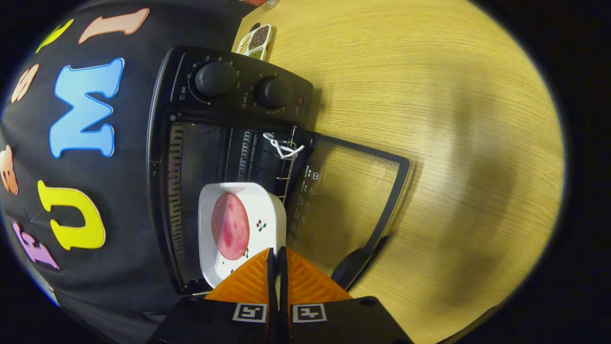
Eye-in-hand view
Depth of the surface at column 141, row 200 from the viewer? ~18.9 in
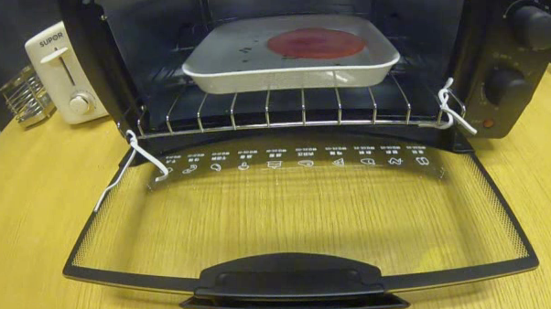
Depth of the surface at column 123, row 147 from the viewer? ~11.3 in
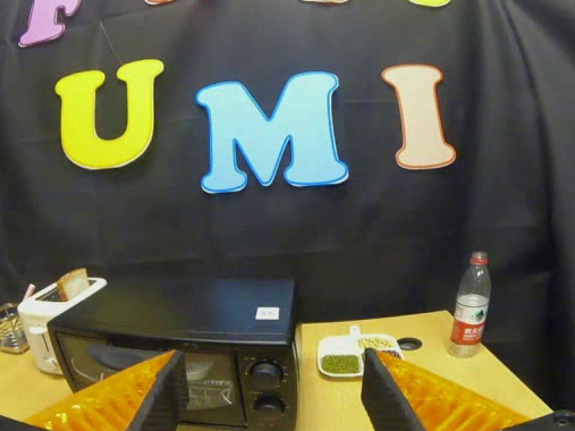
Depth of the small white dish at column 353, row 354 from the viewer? ~24.6 in
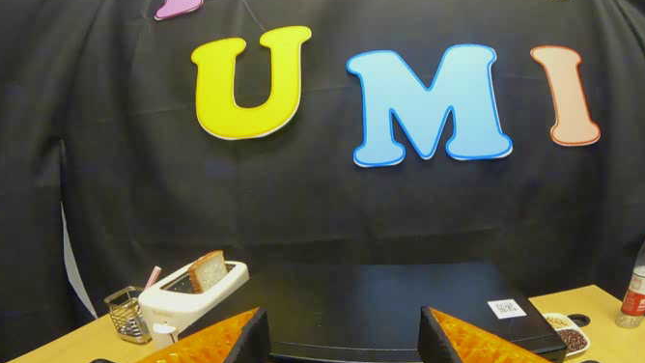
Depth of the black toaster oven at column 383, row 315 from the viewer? ~10.3 in
